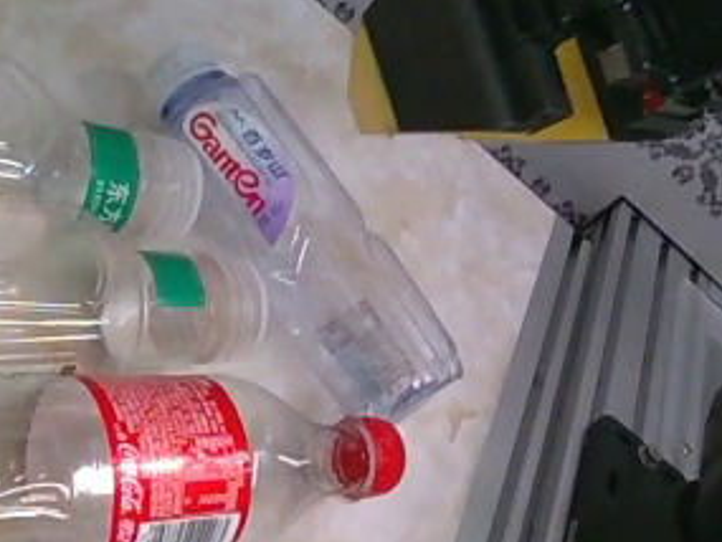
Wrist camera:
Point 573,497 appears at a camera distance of 47.6 centimetres.
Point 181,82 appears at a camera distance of 42.7 centimetres.
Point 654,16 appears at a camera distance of 27.5 centimetres.
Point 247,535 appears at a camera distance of 30.7 centimetres.
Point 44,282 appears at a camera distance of 32.7 centimetres.
